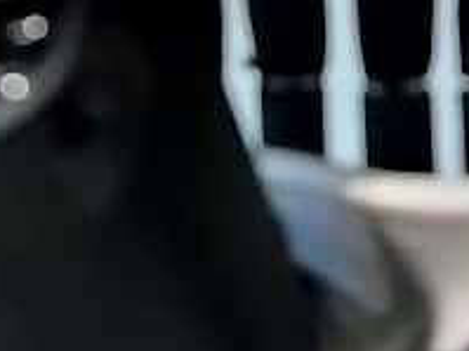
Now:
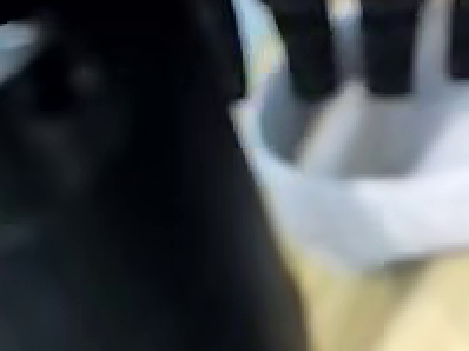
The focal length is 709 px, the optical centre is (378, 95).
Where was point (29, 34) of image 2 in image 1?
on the gripper
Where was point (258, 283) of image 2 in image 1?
on the gripper
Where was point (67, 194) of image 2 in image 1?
on the gripper
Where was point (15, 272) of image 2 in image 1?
on the gripper
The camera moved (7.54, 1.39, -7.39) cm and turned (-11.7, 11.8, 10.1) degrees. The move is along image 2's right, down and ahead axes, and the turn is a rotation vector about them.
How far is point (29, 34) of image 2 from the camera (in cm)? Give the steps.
In image 1: it moves with the camera, so can't triangulate
Depth: about 6.0 cm
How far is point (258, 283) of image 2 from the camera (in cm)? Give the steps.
In image 1: it moves with the camera, so can't triangulate
Depth: about 7.7 cm
